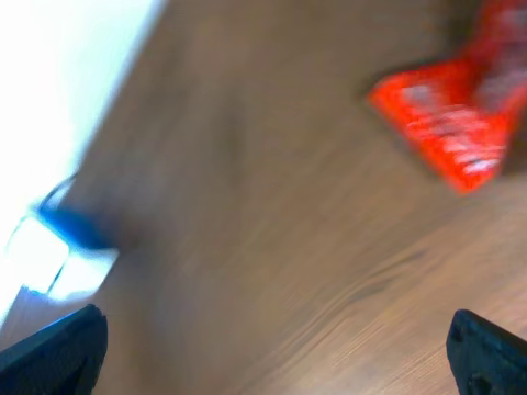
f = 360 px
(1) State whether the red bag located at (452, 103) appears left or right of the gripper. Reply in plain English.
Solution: Compared with the jaws, the red bag located at (452, 103) is off to the right.
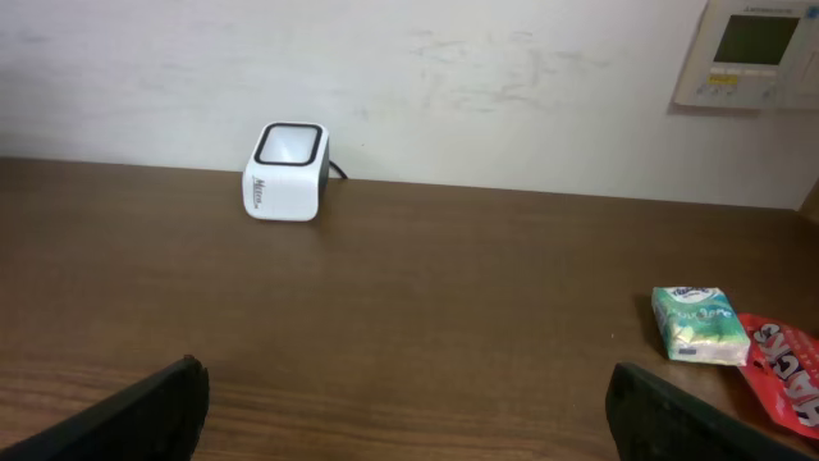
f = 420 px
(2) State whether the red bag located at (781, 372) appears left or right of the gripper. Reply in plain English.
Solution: Compared with the jaws, the red bag located at (781, 372) is off to the right.
